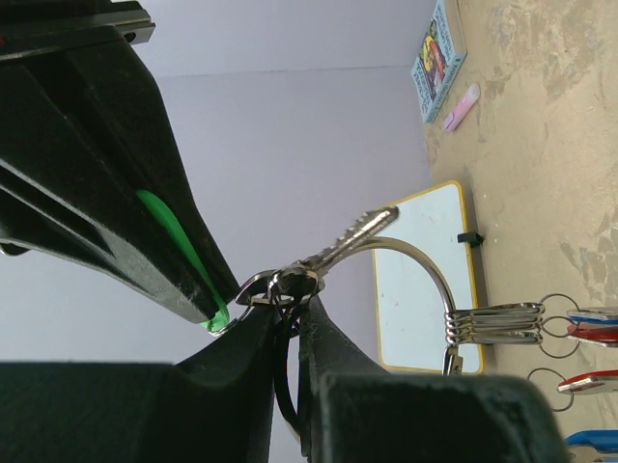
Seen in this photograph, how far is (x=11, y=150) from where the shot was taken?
80 millimetres

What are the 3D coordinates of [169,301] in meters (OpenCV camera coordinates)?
(-0.040, 0.019, 0.105)

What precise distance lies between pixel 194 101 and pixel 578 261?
81.7 cm

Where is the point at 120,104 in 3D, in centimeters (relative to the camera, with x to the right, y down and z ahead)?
(-5.0, -3.4, 9.7)

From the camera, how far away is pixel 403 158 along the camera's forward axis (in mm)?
830

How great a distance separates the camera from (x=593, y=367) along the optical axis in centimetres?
34.6

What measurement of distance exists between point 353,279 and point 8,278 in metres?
0.692

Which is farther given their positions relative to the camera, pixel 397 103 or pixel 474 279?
pixel 397 103

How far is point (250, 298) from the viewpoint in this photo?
0.393 ft

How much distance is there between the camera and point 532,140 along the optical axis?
0.427 meters

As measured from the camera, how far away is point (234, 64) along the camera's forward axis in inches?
34.92

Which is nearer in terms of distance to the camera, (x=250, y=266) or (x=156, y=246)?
(x=156, y=246)

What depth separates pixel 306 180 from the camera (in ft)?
2.653

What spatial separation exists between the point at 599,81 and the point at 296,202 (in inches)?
21.71

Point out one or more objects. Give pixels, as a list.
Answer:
- silver key [352,234]
- thin silver keyring [425,265]

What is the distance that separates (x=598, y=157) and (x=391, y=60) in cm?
67.0

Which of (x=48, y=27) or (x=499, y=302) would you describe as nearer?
(x=48, y=27)

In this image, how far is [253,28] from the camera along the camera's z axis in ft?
2.606
